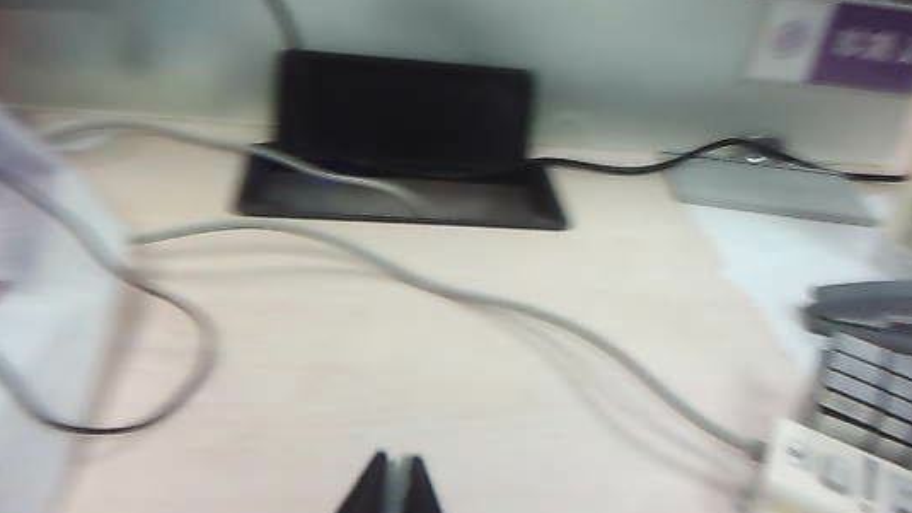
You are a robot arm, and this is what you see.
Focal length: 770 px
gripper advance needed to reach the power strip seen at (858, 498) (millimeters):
183
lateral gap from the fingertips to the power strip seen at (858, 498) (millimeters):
191 to the right
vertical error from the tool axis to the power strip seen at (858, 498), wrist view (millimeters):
242 down
